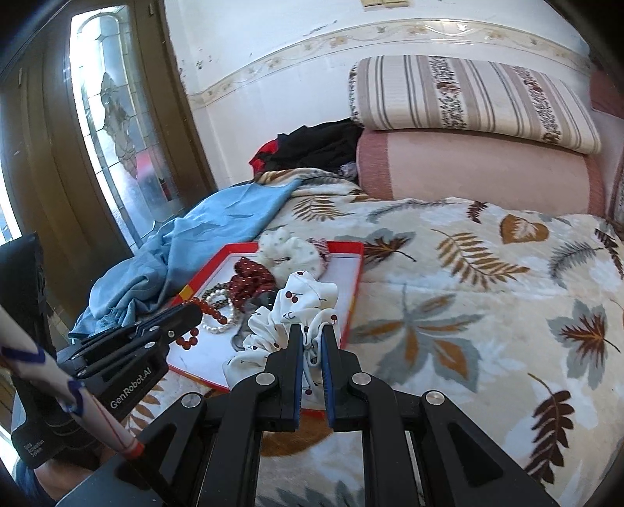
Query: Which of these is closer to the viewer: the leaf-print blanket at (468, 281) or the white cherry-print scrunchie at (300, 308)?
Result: white cherry-print scrunchie
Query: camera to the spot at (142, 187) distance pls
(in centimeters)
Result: 85.7
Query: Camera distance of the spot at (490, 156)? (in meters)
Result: 0.409
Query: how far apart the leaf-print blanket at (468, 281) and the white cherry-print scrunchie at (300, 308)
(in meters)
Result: 0.268
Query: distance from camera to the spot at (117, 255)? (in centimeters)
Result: 78.4
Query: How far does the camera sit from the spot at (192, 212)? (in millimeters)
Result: 748
